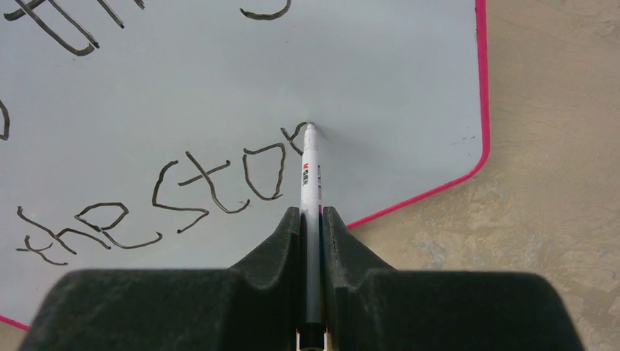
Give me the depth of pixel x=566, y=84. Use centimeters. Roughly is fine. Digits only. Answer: 28
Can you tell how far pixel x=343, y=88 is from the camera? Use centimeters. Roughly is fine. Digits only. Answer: 18
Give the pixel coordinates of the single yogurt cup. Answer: not in frame
